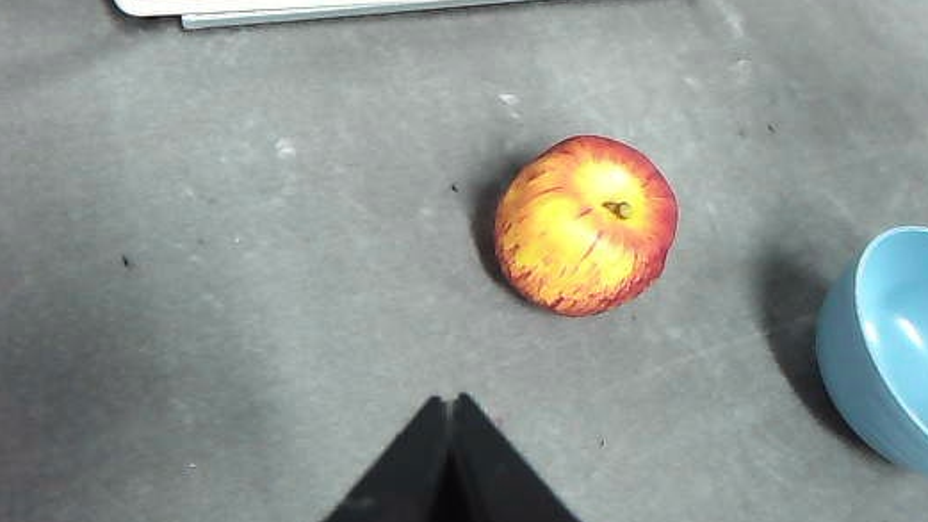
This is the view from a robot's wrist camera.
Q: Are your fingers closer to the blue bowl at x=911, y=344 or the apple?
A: the apple
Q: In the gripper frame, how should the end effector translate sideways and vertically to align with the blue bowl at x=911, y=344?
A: right: 9.4 inches, then down: 5.5 inches
